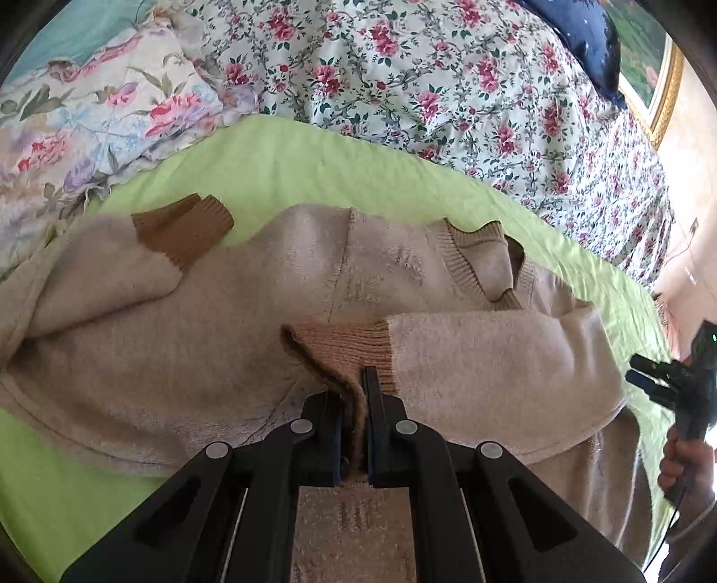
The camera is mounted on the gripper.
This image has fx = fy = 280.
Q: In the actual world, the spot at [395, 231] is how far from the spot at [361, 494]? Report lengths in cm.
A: 19.3
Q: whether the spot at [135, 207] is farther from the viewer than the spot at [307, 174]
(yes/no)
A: no
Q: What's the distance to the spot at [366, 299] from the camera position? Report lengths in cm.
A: 19.2
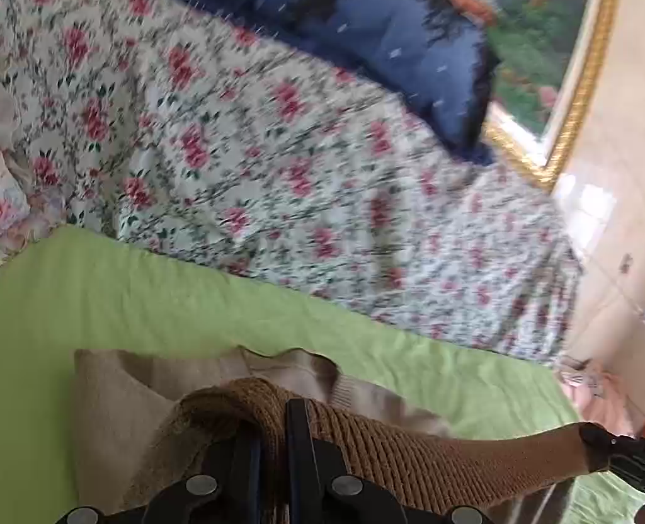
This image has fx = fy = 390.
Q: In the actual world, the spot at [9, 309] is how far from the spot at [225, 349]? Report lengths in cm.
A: 25.7
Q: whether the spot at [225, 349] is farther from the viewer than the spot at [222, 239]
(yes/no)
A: no
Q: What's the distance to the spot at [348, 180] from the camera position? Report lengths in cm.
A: 58.0
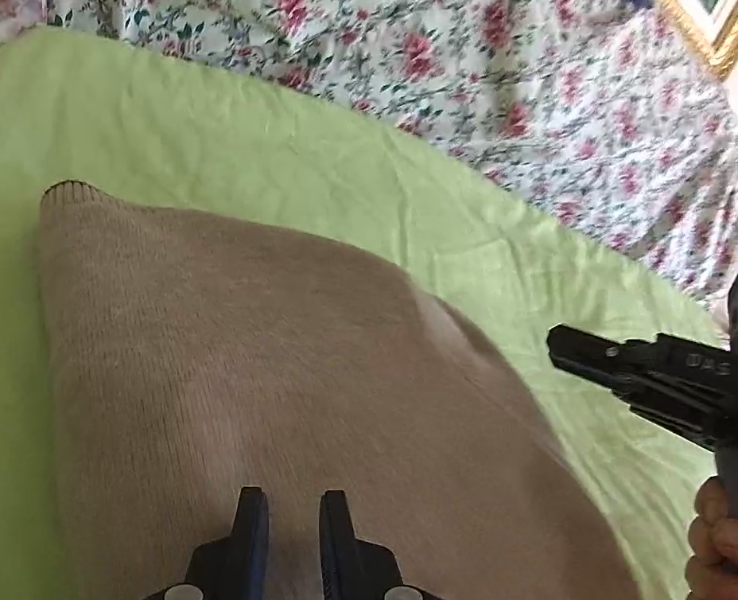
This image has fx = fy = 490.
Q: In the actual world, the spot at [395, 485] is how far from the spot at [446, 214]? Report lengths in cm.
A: 36.0
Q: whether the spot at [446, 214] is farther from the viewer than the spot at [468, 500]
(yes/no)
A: yes
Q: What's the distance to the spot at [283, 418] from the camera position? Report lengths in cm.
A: 17.2
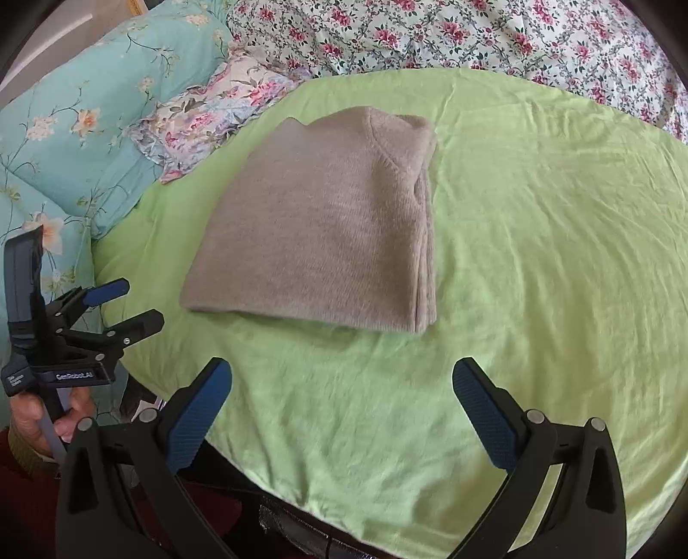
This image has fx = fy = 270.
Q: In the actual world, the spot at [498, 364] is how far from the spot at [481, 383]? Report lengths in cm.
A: 9.2
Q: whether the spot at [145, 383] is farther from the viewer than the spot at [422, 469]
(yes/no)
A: yes
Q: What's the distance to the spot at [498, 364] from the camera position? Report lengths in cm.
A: 15.5
